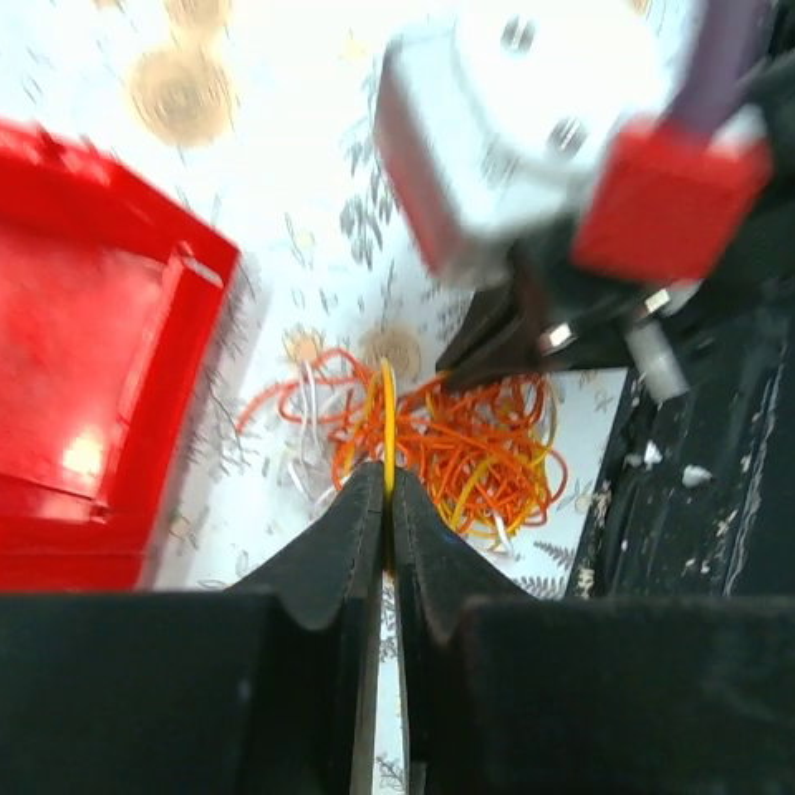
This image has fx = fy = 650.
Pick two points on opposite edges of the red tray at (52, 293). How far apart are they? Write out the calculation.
Real size ≈ 12.5 cm
Edges: (57, 139), (57, 554)
Size in the image = 554 - 139 = 415 px
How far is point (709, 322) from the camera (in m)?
0.153
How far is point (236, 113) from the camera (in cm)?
27.6
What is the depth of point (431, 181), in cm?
10.6
